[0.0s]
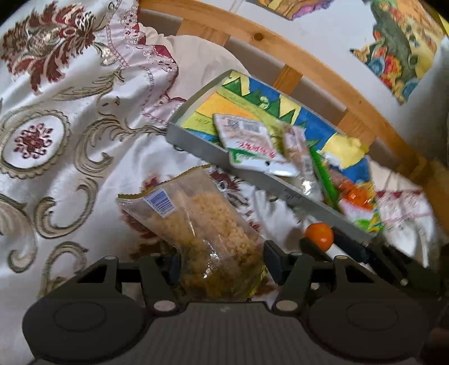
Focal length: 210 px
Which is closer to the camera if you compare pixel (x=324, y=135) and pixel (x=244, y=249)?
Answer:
pixel (x=244, y=249)
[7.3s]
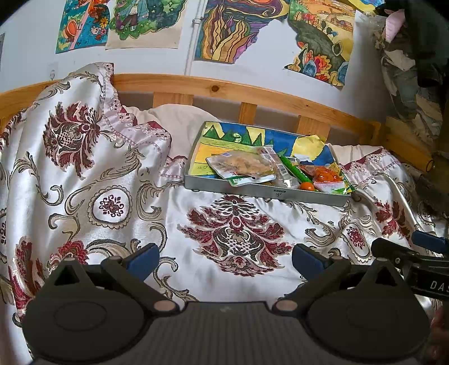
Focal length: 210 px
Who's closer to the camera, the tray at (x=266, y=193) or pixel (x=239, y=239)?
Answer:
pixel (x=239, y=239)
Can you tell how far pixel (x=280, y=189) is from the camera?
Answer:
about 0.385 metres
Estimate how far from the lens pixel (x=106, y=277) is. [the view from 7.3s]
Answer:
about 0.077 metres
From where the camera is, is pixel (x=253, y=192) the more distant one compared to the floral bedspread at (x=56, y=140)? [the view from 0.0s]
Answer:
yes
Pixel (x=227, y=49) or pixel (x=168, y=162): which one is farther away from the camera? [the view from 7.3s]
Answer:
pixel (x=227, y=49)
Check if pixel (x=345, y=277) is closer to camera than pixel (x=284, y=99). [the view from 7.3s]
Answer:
yes
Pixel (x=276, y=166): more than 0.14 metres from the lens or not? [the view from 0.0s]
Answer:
yes
